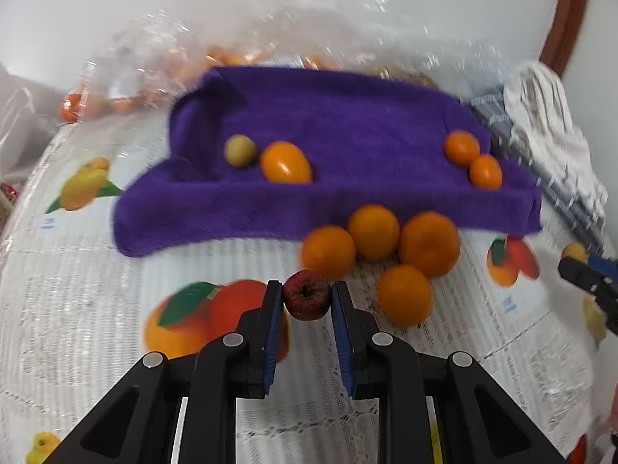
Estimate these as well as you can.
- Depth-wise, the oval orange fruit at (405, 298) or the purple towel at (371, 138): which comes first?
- the oval orange fruit
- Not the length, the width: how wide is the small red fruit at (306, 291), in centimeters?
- 2.0 cm
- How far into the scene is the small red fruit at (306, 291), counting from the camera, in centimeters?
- 11.1 cm
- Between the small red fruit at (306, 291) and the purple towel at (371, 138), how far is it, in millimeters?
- 192 mm
